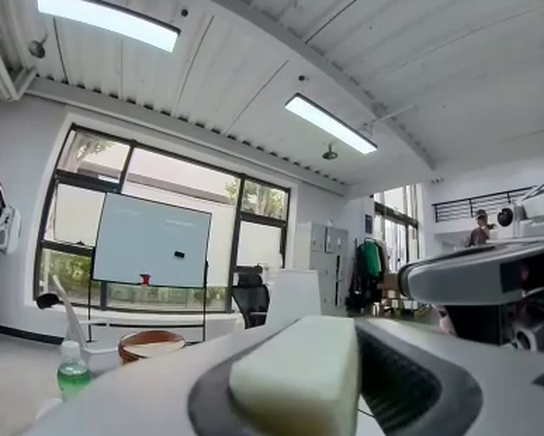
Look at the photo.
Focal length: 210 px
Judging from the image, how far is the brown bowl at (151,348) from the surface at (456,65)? 259.5 cm
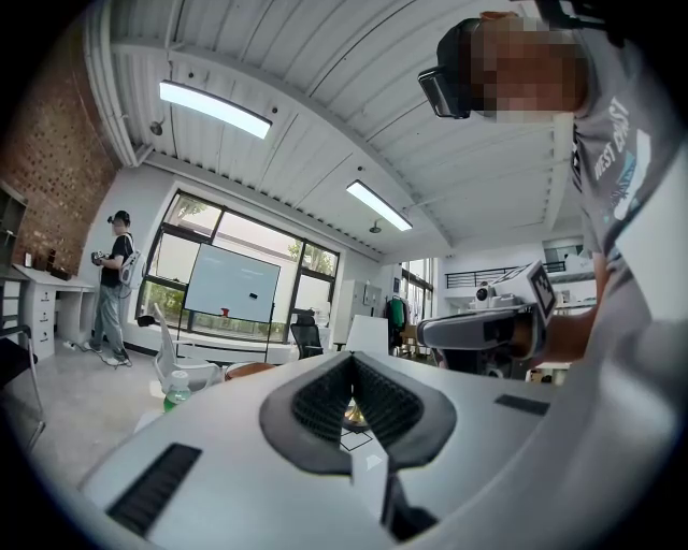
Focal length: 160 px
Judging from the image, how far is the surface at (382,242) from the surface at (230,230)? 336.2 cm
